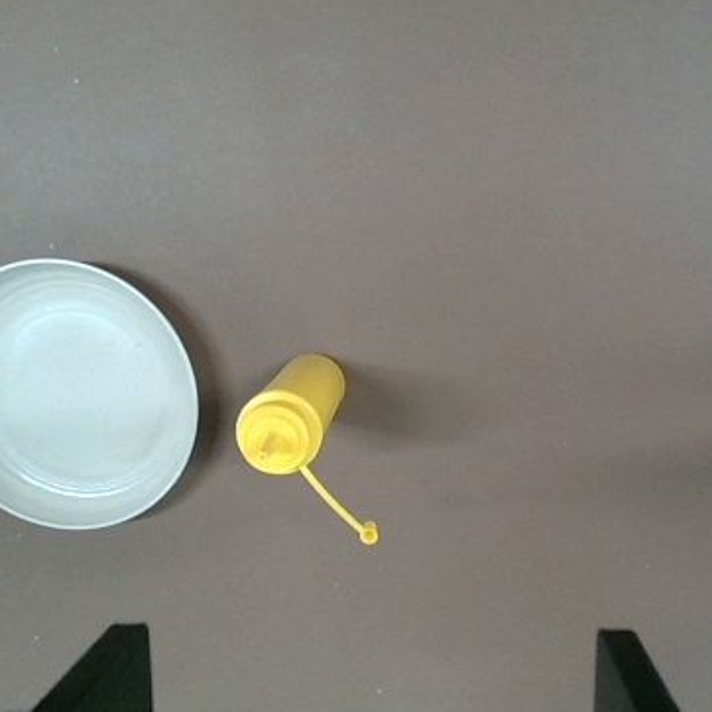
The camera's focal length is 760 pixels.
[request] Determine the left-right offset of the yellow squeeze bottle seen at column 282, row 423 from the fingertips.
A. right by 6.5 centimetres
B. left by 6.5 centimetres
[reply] B. left by 6.5 centimetres
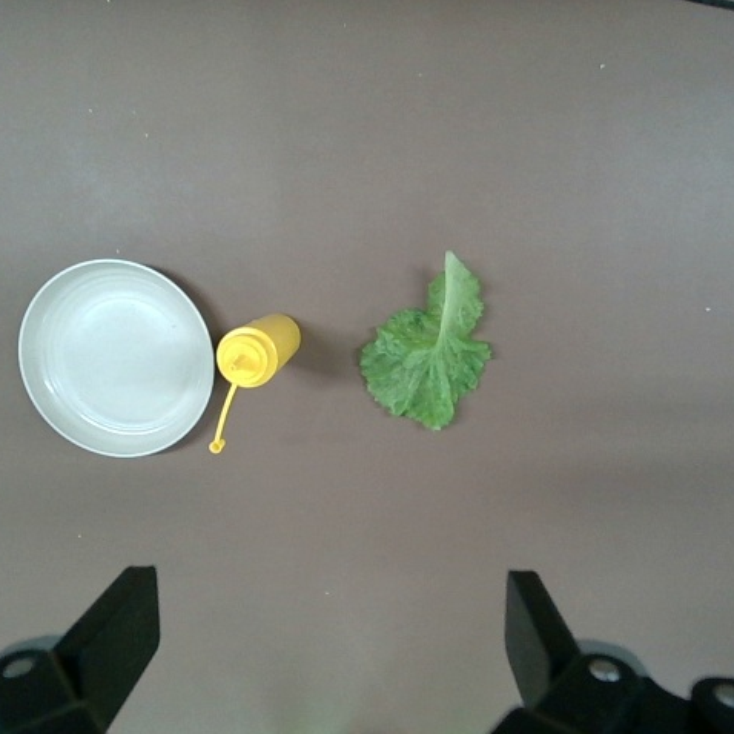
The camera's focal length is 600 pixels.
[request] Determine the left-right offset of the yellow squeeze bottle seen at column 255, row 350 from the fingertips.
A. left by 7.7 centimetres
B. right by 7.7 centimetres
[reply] A. left by 7.7 centimetres
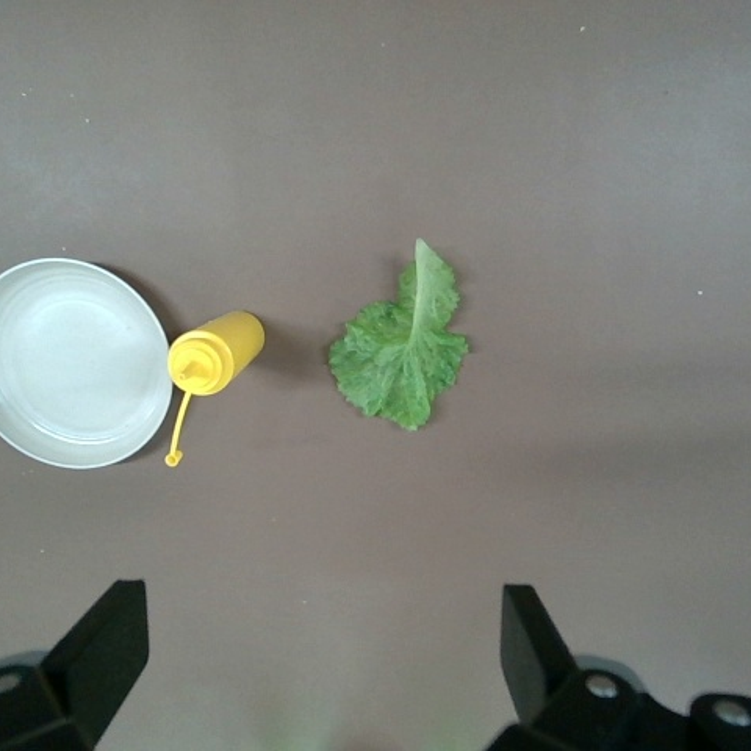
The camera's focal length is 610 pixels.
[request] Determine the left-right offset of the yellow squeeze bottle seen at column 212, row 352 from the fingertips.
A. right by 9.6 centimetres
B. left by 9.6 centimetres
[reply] B. left by 9.6 centimetres
